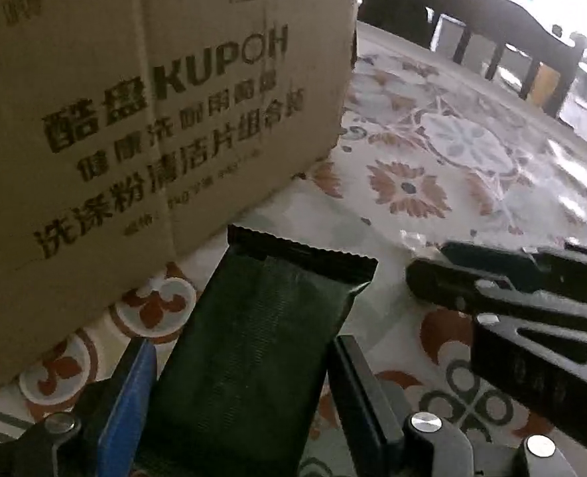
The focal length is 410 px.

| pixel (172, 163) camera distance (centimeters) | 14 |
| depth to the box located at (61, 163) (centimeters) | 10 |
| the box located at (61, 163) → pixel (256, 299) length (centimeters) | 7 |
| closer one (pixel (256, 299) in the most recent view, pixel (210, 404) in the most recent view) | pixel (210, 404) in the most recent view |
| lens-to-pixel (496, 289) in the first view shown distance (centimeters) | 13 |
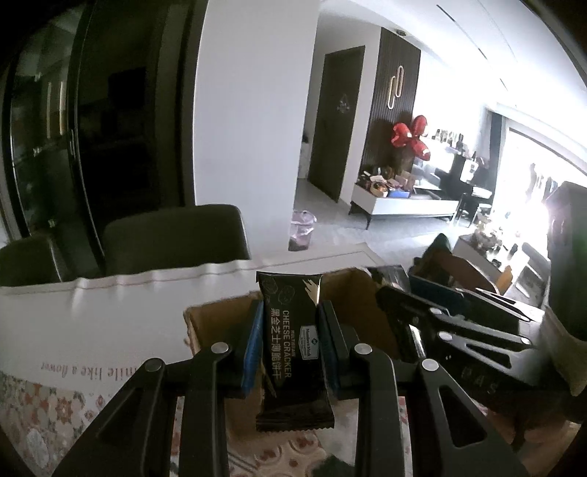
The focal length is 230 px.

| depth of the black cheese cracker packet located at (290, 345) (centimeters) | 11 |
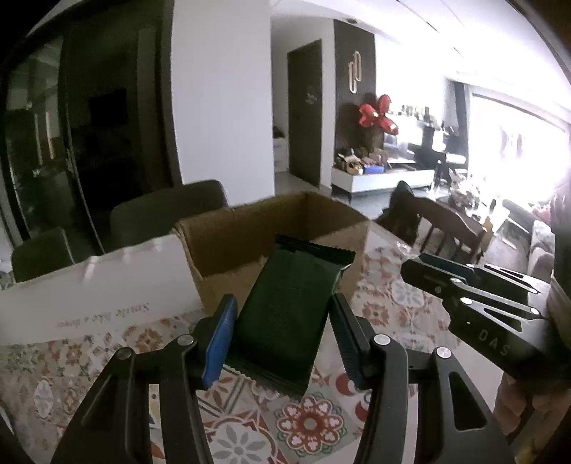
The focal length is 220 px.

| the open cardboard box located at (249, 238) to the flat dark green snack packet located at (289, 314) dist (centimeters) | 26 |
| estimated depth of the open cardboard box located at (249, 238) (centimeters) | 36 |
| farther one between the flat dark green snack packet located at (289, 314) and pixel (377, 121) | pixel (377, 121) |
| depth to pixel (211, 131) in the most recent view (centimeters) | 111 |
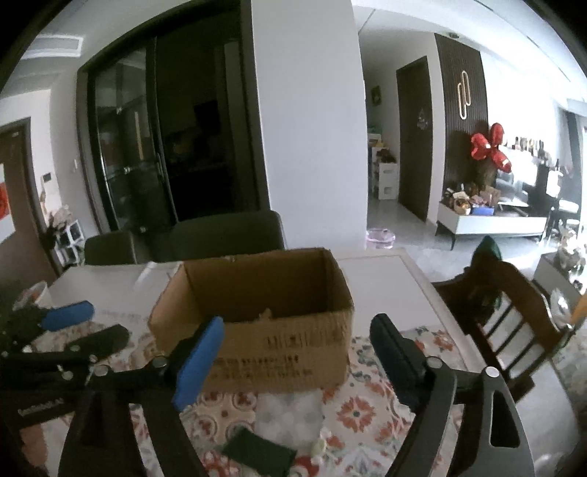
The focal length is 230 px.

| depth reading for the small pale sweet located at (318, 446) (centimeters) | 20 |
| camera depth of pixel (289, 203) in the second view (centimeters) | 141 |
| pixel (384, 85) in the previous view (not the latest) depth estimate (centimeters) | 215 |
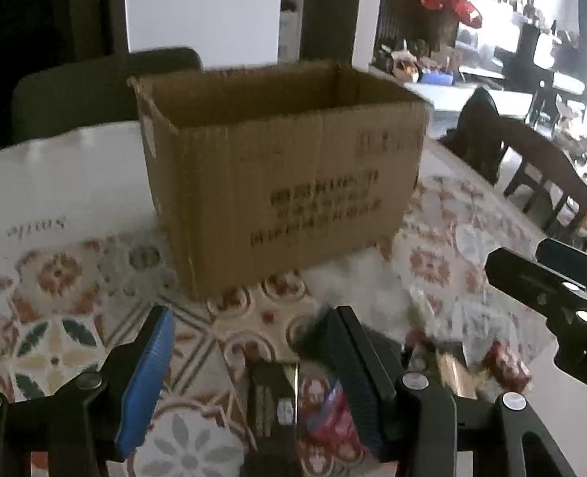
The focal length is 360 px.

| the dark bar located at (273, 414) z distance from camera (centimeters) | 22 |
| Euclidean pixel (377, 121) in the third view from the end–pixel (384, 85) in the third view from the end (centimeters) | 68 |
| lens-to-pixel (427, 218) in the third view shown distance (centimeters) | 59 |
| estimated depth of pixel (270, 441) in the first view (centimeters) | 10 |
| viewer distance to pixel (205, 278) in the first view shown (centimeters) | 18 |
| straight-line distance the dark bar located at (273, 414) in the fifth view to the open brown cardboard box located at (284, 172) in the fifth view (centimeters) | 17 |
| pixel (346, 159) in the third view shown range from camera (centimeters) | 224 |
